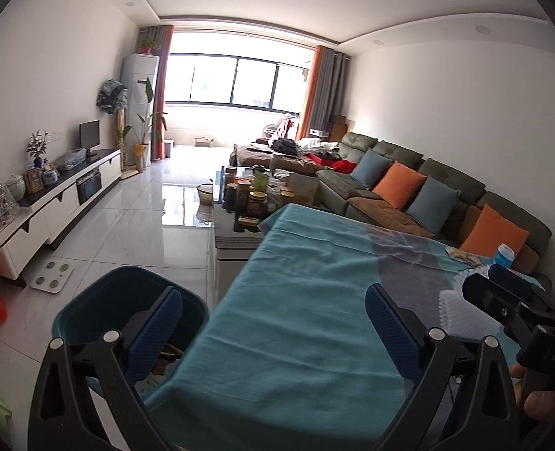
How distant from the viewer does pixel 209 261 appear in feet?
4.671

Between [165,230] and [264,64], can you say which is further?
[264,64]

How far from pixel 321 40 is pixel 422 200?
307.9 cm

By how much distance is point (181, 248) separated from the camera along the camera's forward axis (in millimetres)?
1483

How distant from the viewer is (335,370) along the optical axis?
0.182m

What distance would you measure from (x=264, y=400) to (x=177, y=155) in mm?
4302

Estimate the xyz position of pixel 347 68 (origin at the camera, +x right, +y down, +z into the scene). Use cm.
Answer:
(128.7, -281.9, 324.6)

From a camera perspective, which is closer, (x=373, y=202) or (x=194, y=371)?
(x=194, y=371)

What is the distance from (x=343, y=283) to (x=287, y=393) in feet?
0.596

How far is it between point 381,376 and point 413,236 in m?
0.418

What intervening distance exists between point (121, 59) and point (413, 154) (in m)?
3.997

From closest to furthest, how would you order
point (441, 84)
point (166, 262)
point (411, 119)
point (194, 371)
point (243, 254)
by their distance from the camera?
point (194, 371) → point (243, 254) → point (166, 262) → point (441, 84) → point (411, 119)

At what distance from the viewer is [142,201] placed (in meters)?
1.986

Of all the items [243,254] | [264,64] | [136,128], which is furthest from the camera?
[264,64]

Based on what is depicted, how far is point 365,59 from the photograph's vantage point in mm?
2786

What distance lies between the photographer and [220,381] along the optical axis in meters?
0.154

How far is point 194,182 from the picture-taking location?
2.687m

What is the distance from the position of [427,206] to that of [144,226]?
225.3cm

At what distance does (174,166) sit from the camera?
3172 millimetres

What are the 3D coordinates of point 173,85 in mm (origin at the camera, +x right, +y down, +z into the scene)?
(-2263, -3060, 3896)

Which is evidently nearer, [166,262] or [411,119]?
[166,262]

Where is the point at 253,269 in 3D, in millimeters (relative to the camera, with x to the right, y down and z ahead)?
(-32, 58, 298)

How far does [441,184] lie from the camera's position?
1.392 metres
